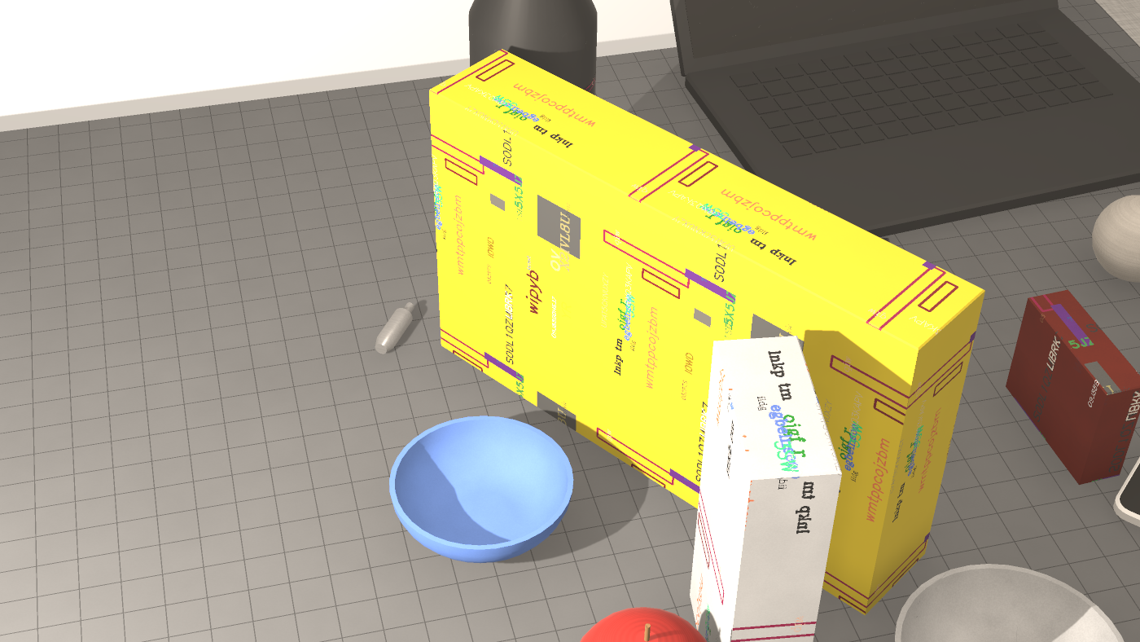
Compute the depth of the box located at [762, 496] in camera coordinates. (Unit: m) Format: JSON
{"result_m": 0.72}
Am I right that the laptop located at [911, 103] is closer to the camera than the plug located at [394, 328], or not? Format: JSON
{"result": false}
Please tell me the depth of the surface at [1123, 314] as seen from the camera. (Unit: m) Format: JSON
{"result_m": 1.08}
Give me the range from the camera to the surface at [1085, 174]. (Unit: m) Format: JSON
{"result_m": 1.17}
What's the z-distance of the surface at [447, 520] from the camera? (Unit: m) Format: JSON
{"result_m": 0.93}
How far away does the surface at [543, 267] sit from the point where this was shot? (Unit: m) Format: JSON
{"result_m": 0.93}
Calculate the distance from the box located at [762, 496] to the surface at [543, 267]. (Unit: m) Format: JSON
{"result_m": 0.26}
